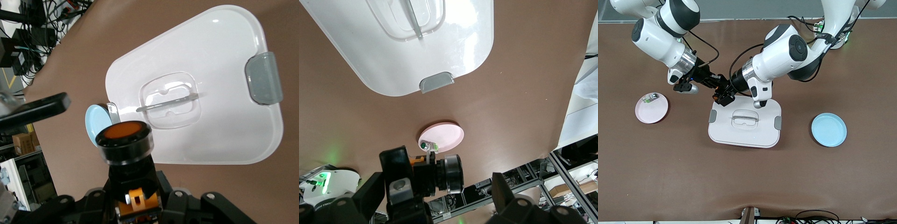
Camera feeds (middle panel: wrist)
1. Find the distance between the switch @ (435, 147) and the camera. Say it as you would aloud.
seventy-four centimetres
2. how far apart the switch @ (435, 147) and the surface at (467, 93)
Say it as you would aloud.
twenty-eight centimetres
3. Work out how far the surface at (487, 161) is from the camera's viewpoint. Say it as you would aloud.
one hundred two centimetres
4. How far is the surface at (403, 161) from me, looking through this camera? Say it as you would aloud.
fifteen centimetres
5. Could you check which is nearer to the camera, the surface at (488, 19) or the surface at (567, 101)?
the surface at (488, 19)
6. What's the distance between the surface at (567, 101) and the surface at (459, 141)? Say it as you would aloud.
fifty centimetres
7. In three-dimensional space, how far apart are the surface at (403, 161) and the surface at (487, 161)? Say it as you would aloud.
ninety-three centimetres
